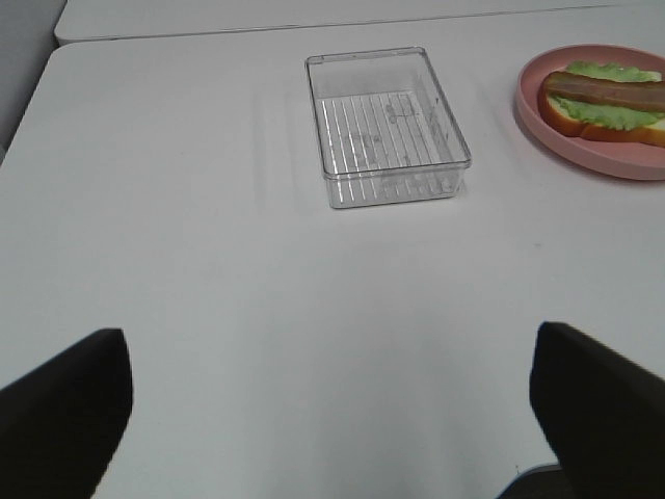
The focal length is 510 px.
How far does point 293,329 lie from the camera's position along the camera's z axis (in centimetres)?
40.0

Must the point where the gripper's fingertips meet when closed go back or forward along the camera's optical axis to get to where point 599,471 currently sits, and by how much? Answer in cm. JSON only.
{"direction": "back", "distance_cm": 2.4}

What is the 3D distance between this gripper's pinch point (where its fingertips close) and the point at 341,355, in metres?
0.271

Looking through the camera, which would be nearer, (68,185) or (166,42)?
(68,185)

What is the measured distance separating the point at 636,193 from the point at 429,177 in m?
0.200

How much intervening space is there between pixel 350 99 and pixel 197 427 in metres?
0.391

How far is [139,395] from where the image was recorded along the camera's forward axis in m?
0.367

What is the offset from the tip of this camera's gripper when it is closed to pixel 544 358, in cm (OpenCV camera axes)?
(4.8, -0.3, -0.6)

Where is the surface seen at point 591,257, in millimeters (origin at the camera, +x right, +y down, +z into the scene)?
(223, 26, 441)

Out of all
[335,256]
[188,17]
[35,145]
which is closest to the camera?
[335,256]

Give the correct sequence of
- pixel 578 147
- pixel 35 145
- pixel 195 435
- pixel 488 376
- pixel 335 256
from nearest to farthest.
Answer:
pixel 195 435 → pixel 488 376 → pixel 335 256 → pixel 578 147 → pixel 35 145

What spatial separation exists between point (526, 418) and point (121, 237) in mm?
360

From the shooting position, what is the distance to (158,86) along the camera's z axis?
61.2 centimetres

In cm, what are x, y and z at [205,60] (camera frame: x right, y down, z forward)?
(-15.7, -20.8, 64.8)

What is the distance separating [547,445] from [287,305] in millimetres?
208

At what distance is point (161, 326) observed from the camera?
403 millimetres

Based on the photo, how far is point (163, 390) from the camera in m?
0.369

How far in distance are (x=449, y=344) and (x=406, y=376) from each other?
0.141ft

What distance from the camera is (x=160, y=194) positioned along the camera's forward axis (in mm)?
497

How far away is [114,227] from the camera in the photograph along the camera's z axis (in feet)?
1.544

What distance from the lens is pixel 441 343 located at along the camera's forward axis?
0.390m

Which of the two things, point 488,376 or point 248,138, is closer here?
point 488,376

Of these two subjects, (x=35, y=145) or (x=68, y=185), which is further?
(x=35, y=145)

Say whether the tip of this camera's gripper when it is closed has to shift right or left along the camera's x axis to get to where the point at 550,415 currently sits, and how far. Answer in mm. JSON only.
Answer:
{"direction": "right", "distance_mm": 48}

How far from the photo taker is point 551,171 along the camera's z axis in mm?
512

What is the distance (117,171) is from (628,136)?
0.515 metres

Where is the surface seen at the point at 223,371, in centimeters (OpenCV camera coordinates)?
(-7.8, 10.6, 37.7)
